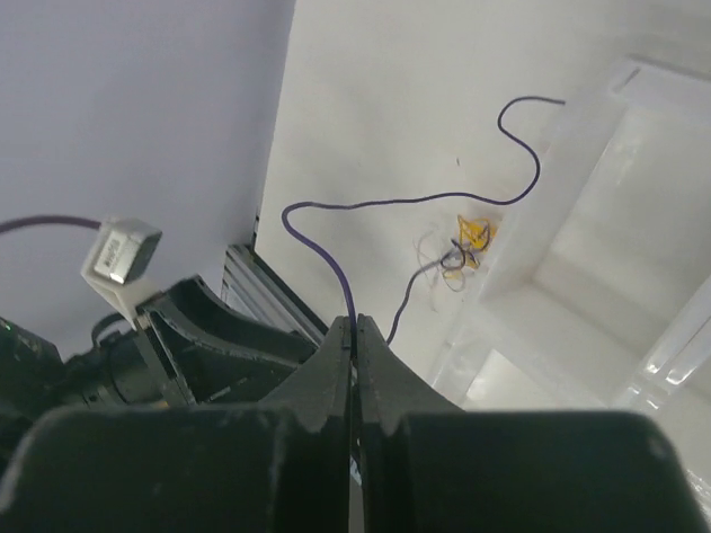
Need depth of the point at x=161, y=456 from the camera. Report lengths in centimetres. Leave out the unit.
3.1
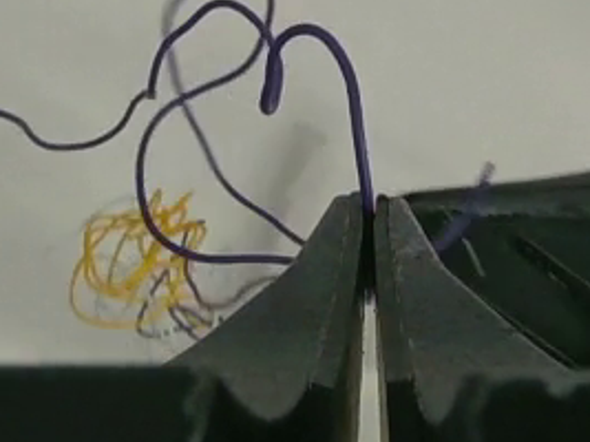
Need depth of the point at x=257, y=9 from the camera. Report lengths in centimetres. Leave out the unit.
66.9
